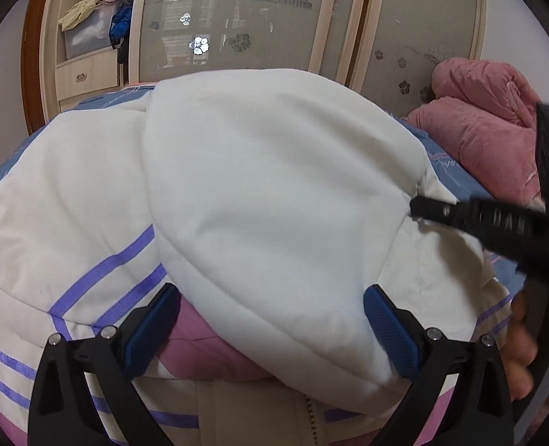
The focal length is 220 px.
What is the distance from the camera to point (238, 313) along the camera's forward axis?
0.291 feet

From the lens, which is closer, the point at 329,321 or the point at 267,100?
the point at 329,321

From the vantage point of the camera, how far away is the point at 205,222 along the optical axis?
0.333 feet

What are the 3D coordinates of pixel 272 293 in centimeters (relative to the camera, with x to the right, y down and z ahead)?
(-0.1, 3.0, 9.1)

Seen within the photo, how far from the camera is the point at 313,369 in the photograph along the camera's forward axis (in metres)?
0.08

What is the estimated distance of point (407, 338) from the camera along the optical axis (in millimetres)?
63

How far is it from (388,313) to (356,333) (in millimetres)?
17

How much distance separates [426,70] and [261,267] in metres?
1.36

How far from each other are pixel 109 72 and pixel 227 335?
1180mm

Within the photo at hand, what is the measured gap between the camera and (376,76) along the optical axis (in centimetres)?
82.7

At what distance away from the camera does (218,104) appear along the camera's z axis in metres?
0.13

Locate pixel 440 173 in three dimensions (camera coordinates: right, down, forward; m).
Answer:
(0.402, -0.118, 0.422)

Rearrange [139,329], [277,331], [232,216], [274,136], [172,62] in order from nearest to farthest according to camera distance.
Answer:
[139,329] → [277,331] → [232,216] → [274,136] → [172,62]

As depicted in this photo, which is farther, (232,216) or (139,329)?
(232,216)

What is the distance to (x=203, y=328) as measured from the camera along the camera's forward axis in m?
0.09

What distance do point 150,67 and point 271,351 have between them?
1049 mm

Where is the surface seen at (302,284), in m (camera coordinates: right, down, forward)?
(0.013, 0.028, 0.099)

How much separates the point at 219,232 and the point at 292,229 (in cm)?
3.6

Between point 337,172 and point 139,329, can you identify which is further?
point 337,172

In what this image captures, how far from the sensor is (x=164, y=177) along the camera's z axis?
0.11 m

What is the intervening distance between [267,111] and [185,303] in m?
0.12

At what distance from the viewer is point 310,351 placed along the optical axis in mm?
82

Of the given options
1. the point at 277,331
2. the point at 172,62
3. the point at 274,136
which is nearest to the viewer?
the point at 277,331
